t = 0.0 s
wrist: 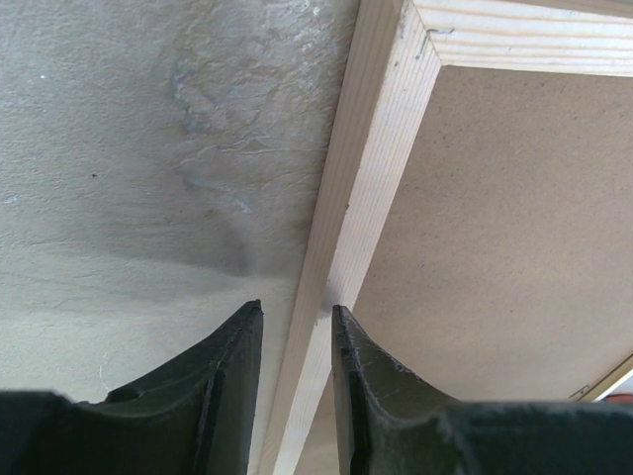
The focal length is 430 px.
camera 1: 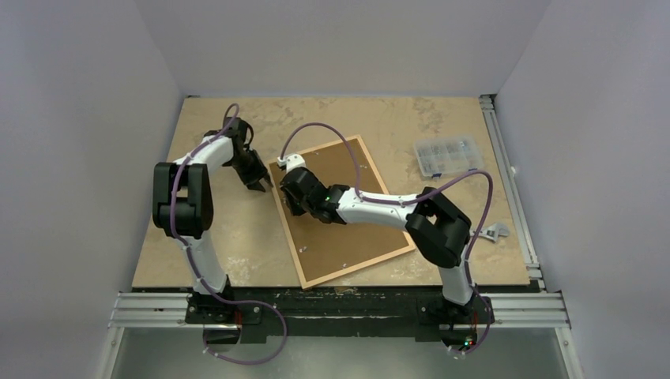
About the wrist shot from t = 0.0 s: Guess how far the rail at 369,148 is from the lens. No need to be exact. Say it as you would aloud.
One hundred ten millimetres

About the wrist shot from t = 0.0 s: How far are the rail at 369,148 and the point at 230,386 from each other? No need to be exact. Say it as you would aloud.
Sixty-six millimetres

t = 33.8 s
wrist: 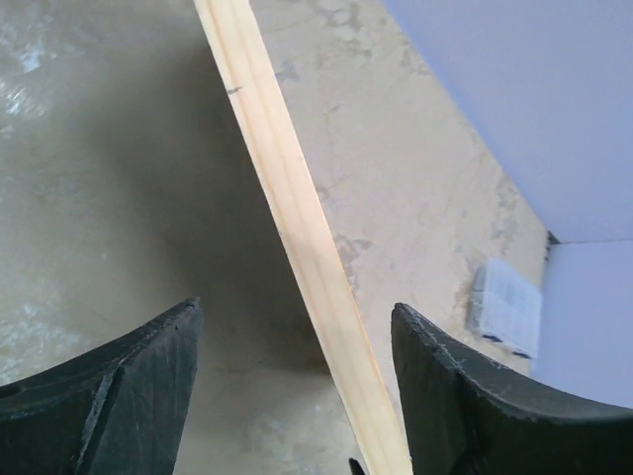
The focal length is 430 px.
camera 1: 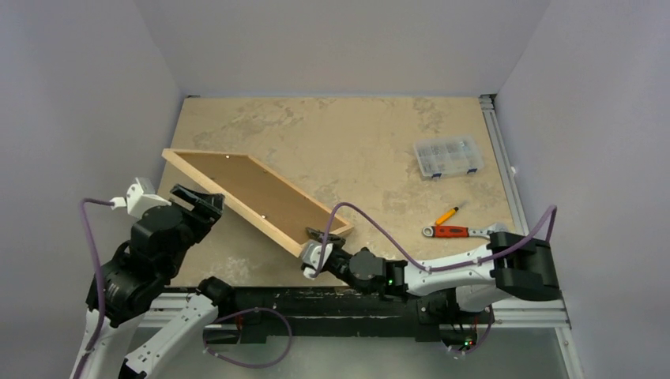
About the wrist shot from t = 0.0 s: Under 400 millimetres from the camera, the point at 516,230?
Yes

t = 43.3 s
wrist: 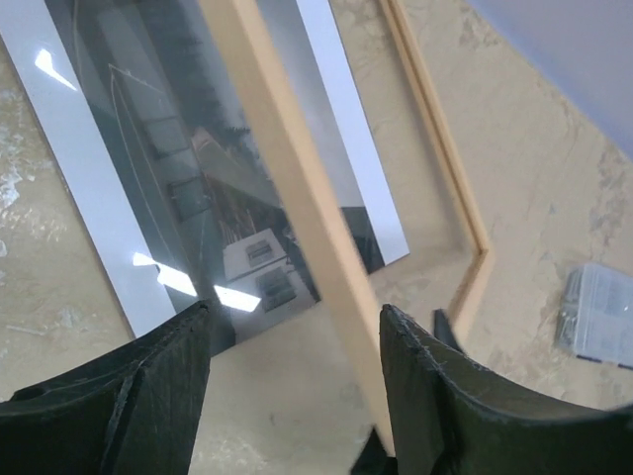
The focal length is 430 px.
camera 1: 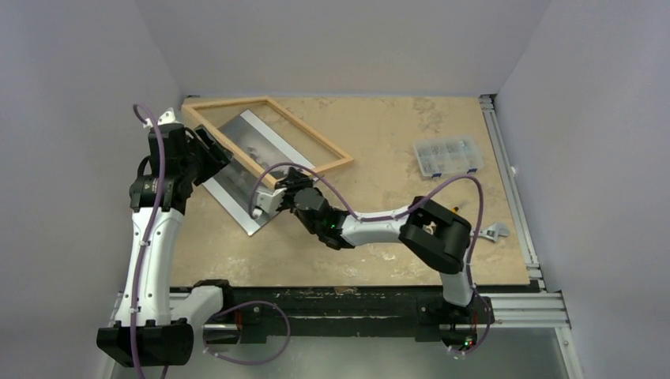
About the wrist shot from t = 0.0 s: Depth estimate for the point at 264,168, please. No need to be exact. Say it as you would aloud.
One hundred twenty-four millimetres

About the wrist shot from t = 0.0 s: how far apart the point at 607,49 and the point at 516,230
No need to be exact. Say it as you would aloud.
Seventy-three millimetres

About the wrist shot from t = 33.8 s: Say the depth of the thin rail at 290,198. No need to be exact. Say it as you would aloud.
One hundred seventy-four millimetres

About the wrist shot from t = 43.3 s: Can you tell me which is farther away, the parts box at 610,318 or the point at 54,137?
The parts box at 610,318

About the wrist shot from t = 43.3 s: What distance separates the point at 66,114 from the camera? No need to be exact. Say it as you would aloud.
Three hundred thirty-five millimetres

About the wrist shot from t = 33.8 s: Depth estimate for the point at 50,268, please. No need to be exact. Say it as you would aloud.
Three hundred forty-two millimetres

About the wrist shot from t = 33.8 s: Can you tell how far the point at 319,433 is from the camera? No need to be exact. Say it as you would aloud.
Five hundred millimetres

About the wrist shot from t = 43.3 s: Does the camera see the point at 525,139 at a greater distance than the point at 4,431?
Yes

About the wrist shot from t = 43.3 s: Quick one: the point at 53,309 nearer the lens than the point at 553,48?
Yes

